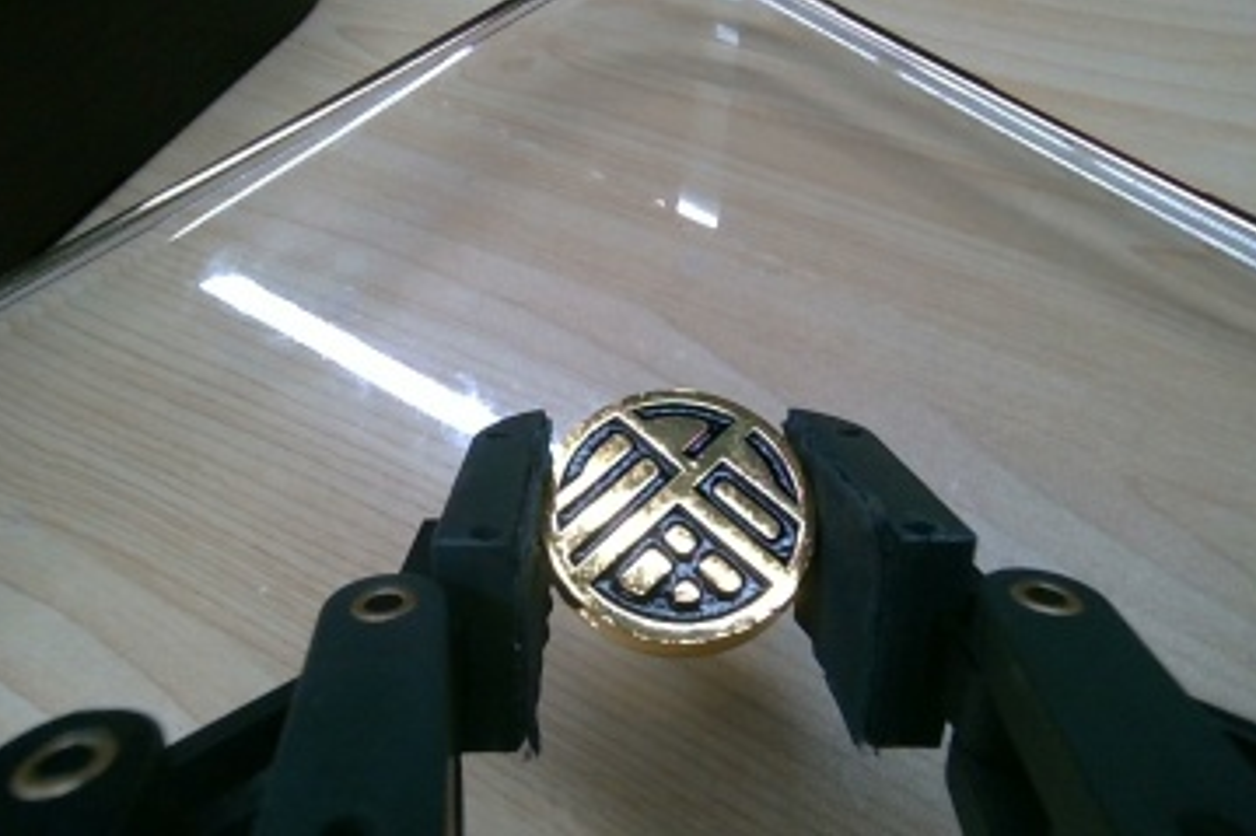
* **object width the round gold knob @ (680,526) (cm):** 2.9
